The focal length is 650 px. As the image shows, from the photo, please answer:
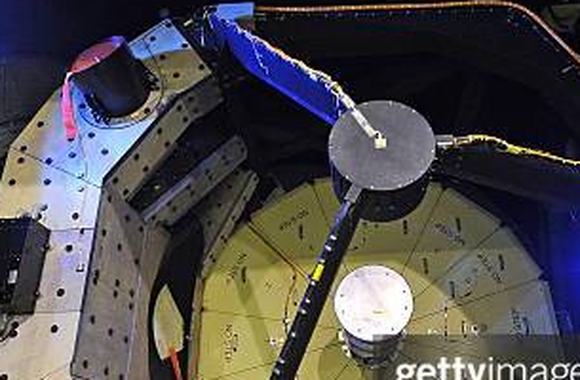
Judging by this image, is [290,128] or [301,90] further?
[290,128]

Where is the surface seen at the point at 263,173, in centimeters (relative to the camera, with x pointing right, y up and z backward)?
(-18, 10, -432)

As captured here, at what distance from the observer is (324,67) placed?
4.07 metres

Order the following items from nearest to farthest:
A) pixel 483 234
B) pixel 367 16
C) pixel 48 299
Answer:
pixel 48 299 → pixel 367 16 → pixel 483 234

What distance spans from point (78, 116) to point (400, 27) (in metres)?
1.69

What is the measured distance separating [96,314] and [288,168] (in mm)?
2009

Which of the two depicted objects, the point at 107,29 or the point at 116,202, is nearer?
the point at 116,202

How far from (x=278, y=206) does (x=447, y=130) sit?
1.24m

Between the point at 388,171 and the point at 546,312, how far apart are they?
236 centimetres

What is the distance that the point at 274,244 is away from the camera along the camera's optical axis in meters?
4.17

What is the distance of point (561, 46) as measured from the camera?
3.23 meters

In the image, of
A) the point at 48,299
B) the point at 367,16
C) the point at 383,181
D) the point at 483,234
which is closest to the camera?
the point at 383,181

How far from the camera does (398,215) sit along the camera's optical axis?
89.3 inches

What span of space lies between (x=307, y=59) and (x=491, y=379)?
215 centimetres

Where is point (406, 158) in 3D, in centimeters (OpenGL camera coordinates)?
(37, 9, -210)

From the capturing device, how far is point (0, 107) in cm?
330

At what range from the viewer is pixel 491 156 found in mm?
2393

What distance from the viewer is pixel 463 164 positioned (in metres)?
2.40

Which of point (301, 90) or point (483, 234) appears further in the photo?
point (483, 234)

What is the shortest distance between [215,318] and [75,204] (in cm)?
141

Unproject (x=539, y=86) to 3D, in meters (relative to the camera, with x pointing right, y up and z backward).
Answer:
(1.28, 0.52, -3.47)

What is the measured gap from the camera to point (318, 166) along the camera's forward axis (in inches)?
174

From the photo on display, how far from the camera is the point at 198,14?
3.47 m
